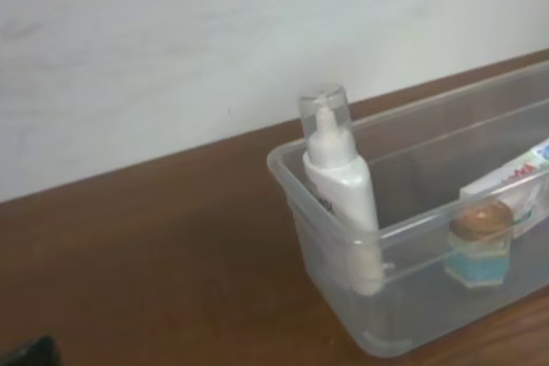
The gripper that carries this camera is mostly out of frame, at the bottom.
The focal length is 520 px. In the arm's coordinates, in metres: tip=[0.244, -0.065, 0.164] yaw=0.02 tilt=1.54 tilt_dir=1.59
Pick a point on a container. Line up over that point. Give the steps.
Container: pixel (440, 141)
Where the gripper would land: below the image
Error right in the image ≈ 0.080 m
Error up in the image ≈ 0.307 m
Image right, in the arm's axes = (cos(yaw), sin(yaw)) = (cos(0.02), sin(0.02)) = (1.000, 0.020)
Image up, in the arm's axes = (-sin(yaw), cos(yaw)) = (-0.020, 1.000)
Move = error right · image right + error up · image up = 0.080 · (1.000, 0.020) + 0.307 · (-0.020, 1.000) = (0.074, 0.309) m
Goal = tip + move = (0.244, -0.065) + (0.074, 0.309) = (0.318, 0.244) m
Distance to move = √(0.074² + 0.309²) = 0.318 m
Lined up already (within 0.02 m)? 0.318 ≥ 0.02, so no
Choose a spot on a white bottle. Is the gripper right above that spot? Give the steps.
White bottle: pixel (337, 166)
Where the gripper would land: below the image
Error right in the image ≈ 0.000 m
Error up in the image ≈ 0.216 m
Image right, in the arm's axes = (cos(yaw), sin(yaw)) = (cos(0.02), sin(0.02)) = (1.000, 0.020)
Image up, in the arm's axes = (-sin(yaw), cos(yaw)) = (-0.020, 1.000)
Move = error right · image right + error up · image up = 0.000 · (1.000, 0.020) + 0.216 · (-0.020, 1.000) = (-0.004, 0.216) m
Goal = tip + move = (0.244, -0.065) + (-0.004, 0.216) = (0.240, 0.151) m
Distance to move = √((-0.004)² + 0.216²) = 0.216 m
Lined up (within 0.02 m)? 0.216 ≥ 0.02, so no
